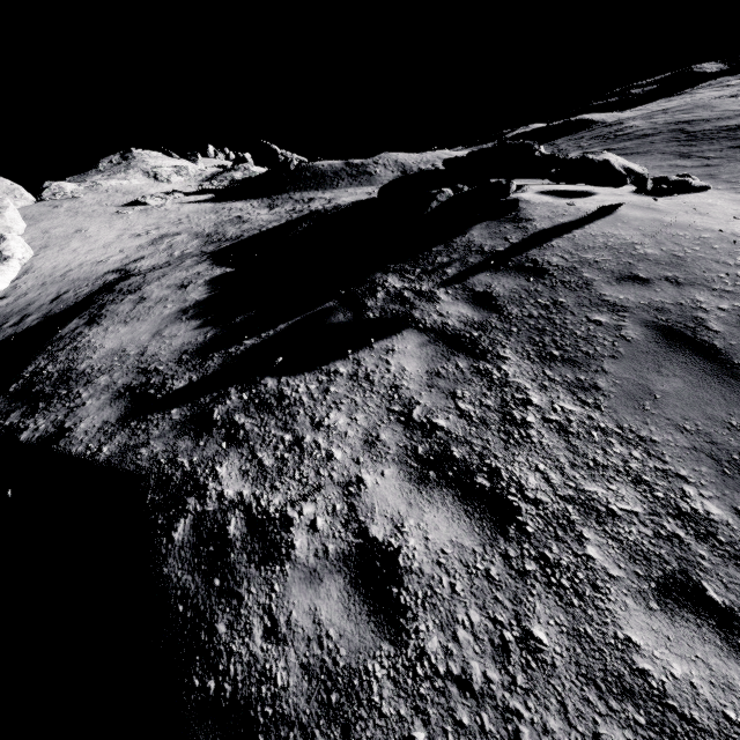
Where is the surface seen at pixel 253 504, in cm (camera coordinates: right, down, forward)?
(-95, 111, 304)

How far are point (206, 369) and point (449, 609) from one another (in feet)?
13.2

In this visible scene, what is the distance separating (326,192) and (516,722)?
34.5 metres

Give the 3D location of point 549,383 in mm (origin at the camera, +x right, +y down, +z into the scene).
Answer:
(1967, 145, 4047)

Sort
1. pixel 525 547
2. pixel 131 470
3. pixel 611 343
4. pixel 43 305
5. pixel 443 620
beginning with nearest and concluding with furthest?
pixel 443 620 < pixel 525 547 < pixel 131 470 < pixel 611 343 < pixel 43 305

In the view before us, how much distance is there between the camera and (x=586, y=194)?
8094mm

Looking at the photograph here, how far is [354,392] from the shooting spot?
406cm

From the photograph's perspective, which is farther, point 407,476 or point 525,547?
point 407,476

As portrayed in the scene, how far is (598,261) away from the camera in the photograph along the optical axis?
220 inches

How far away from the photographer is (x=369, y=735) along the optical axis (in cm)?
198

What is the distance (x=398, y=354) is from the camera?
4.58 m

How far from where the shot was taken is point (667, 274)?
5.04 metres

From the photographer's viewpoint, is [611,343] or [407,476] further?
[611,343]

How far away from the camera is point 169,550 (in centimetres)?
280

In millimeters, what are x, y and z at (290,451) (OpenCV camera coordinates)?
(-740, 762, 3457)

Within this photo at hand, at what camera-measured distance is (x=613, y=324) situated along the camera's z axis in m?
4.55

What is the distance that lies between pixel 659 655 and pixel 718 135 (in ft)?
56.0

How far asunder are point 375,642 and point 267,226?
74.9 ft

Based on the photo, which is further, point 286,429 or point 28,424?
point 28,424

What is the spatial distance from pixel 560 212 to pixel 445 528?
691 cm

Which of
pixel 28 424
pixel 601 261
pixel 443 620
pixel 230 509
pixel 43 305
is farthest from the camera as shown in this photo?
pixel 43 305

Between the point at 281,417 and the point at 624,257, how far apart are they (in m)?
5.49

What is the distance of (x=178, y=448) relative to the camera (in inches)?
140
